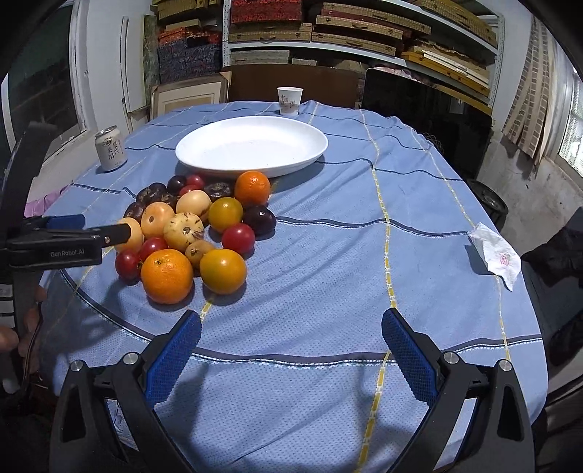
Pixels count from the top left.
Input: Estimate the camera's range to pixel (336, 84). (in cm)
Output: 111 centimeters
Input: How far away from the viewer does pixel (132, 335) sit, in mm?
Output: 140 millimeters
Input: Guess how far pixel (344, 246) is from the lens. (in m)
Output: 0.22 meters
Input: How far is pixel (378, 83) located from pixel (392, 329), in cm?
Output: 142 centimeters
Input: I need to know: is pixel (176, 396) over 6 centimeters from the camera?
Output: yes
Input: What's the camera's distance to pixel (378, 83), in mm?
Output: 988 millimeters
